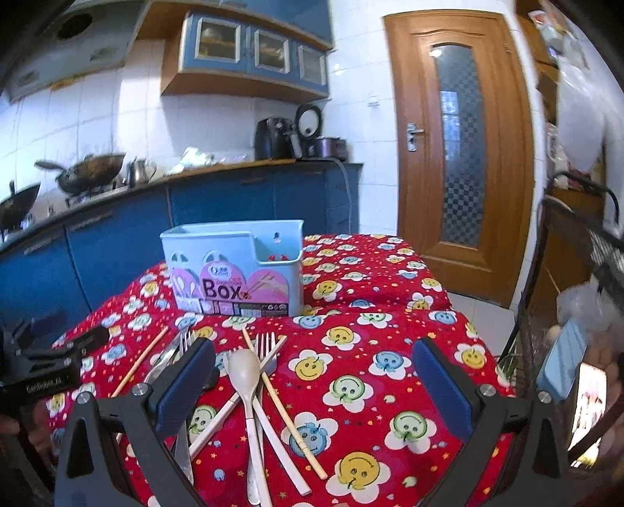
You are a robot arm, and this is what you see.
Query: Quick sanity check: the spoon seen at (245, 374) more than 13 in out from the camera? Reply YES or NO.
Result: NO.
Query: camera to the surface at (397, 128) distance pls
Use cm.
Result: It's 121.4 cm away.
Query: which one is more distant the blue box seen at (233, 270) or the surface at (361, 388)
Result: The blue box seen at (233, 270).
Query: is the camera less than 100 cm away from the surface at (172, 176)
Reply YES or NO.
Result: YES.
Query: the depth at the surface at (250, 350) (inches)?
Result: 8.3 in.
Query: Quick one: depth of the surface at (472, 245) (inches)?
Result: Close to 47.5 in.
